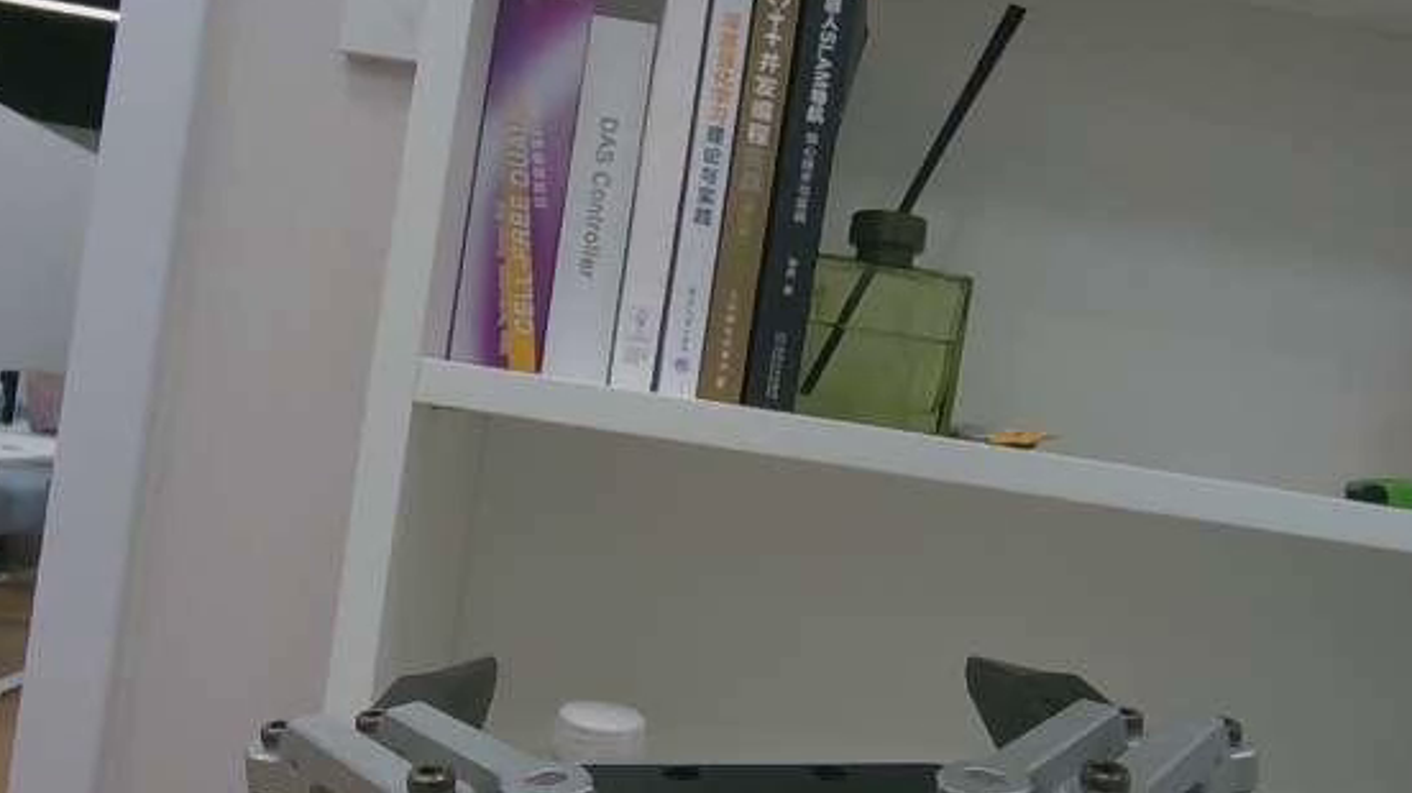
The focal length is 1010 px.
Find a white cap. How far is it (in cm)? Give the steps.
Location: (594, 732)
Edges: (556, 731), (645, 731)
Span in the image = 645 - 556 = 89 px
True span ≈ 3.9 cm
Distance from the camera = focal length × true span / span in the image = 1010 × 3.9 / 89 = 44.3 cm
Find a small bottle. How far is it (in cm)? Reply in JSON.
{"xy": [886, 318], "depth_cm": 52.6}
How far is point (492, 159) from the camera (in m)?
0.46
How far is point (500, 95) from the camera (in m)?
0.46
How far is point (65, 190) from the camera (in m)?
4.86
